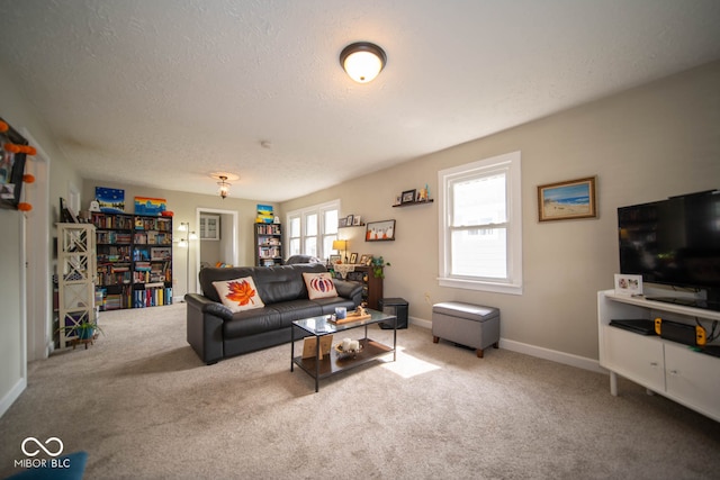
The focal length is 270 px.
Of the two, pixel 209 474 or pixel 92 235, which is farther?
pixel 92 235

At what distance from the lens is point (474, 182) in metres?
3.46

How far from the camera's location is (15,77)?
6.84 ft

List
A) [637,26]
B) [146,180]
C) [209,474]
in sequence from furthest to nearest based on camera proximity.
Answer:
[146,180] → [637,26] → [209,474]

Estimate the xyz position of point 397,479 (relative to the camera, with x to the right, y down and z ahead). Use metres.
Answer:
(0.19, 1.19, 1.33)

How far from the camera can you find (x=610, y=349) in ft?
6.63

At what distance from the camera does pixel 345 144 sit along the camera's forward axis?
3.51 m

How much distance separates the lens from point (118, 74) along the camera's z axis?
2084 mm

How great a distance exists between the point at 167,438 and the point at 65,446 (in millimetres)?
543

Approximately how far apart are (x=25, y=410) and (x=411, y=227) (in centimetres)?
410

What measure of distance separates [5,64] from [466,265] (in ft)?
15.0

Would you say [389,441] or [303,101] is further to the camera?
[303,101]

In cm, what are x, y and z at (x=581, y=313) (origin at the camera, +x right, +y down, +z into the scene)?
(211, 70, 254)

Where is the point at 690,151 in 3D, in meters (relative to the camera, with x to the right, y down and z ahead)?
(2.55, -0.69, 2.06)

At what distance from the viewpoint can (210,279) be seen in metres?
3.23

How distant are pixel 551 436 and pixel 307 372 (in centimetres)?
172

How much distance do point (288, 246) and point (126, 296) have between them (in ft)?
11.5

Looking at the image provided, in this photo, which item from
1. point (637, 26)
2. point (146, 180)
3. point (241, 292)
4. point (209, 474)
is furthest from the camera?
point (146, 180)

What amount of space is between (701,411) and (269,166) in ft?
16.4

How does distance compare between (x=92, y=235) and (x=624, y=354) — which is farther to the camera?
(x=92, y=235)

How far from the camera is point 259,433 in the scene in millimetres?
1659

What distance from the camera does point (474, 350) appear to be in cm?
299

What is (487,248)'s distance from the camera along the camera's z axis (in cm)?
330
